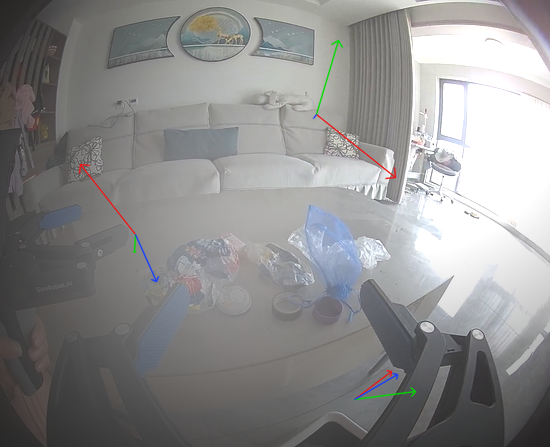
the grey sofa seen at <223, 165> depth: 144.5 centimeters.
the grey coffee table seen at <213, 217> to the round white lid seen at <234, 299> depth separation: 30.0 centimeters.
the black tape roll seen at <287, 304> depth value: 31.4 centimeters.
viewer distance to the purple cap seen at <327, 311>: 31.0 centimeters.
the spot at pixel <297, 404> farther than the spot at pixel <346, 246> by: 9.4 centimeters.
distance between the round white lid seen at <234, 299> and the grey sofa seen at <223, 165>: 128.9 centimeters.
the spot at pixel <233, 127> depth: 184.0 centimeters.
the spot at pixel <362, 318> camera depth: 30.3 centimeters.
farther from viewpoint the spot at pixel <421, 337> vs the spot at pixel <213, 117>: The spot at pixel <213, 117>.
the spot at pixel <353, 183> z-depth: 179.7 centimeters.
